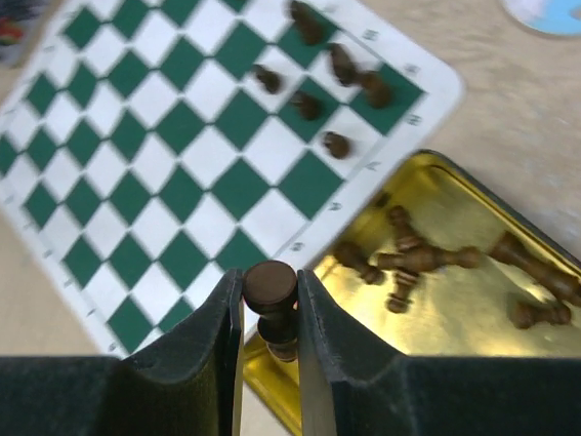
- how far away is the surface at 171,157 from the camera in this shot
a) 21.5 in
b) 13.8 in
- b) 13.8 in
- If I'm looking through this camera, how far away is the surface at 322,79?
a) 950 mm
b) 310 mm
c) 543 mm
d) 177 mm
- b) 310 mm
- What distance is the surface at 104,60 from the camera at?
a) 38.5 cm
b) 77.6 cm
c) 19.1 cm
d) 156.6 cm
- a) 38.5 cm
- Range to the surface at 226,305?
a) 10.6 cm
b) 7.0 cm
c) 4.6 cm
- a) 10.6 cm
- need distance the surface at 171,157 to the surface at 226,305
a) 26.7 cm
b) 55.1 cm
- a) 26.7 cm
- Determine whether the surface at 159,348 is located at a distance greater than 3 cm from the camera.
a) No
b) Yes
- b) Yes
